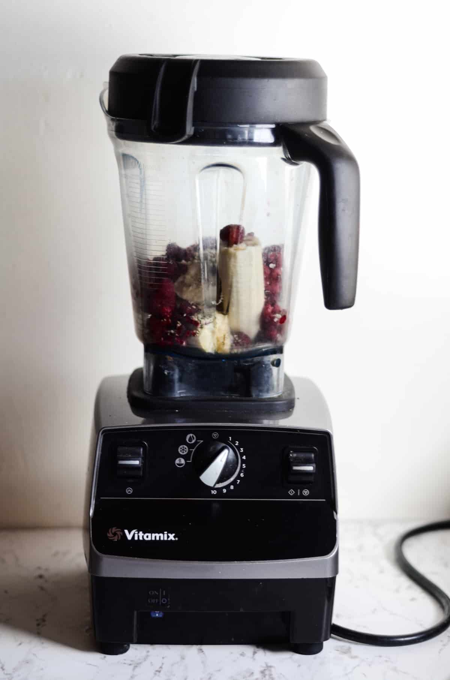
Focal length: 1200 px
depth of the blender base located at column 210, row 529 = 90.8 centimeters
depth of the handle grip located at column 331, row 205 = 84.9 centimeters
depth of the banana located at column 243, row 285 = 92.5 centimeters
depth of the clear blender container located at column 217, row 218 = 94.6 centimeters
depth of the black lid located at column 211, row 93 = 86.1 centimeters
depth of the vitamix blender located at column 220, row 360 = 95.5 centimeters
